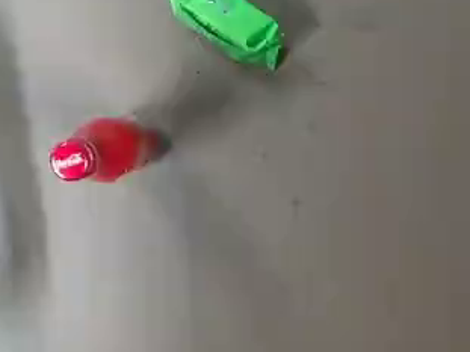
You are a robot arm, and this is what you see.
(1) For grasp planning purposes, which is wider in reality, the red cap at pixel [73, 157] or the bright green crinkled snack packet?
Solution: The bright green crinkled snack packet
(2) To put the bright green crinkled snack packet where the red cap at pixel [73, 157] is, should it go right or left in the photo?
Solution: Left
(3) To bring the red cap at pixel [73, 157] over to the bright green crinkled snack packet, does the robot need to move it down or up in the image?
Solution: Up
